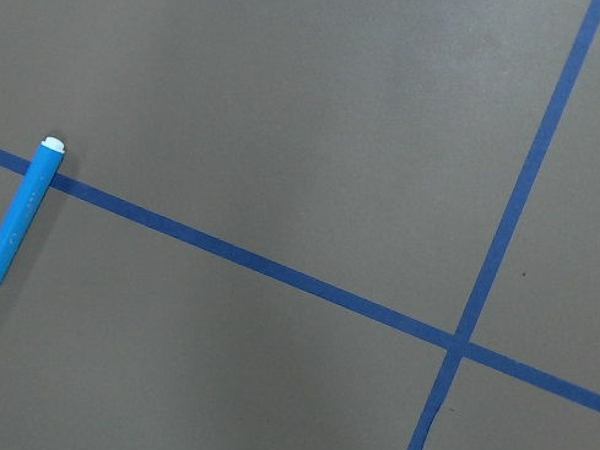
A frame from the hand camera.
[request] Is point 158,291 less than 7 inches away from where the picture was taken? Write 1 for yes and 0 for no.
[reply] 0
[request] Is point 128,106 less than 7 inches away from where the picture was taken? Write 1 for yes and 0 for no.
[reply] 0
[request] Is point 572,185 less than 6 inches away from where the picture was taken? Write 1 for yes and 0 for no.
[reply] 0
